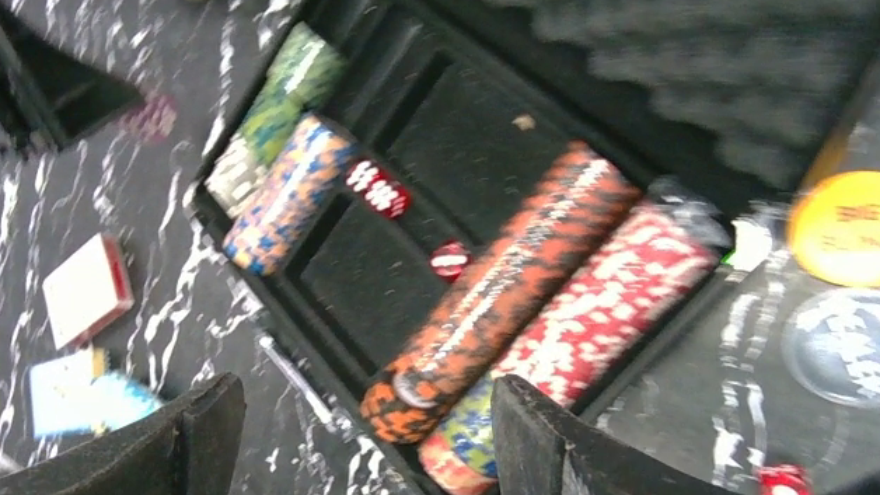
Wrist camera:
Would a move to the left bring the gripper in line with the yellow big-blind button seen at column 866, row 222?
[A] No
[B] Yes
[A] No
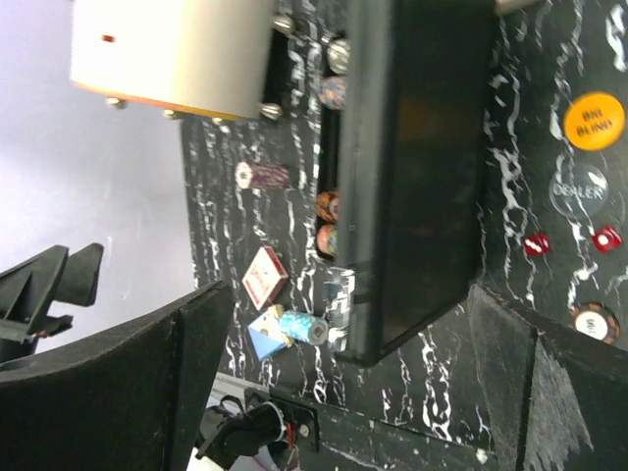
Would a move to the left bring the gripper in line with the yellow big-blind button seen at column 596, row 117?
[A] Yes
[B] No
[B] No
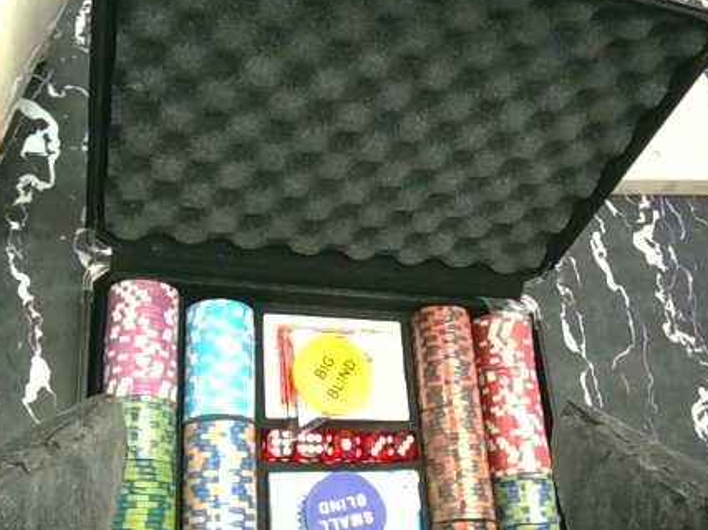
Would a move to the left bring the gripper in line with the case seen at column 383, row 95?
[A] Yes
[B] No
[B] No
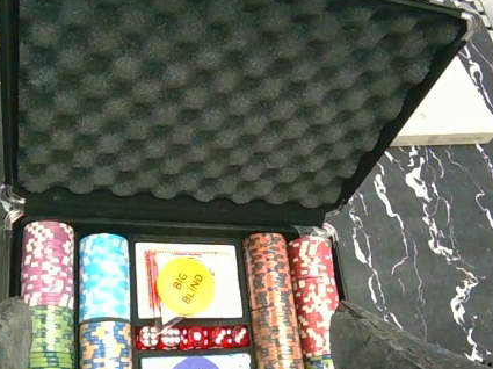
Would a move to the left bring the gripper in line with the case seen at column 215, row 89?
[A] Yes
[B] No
[B] No
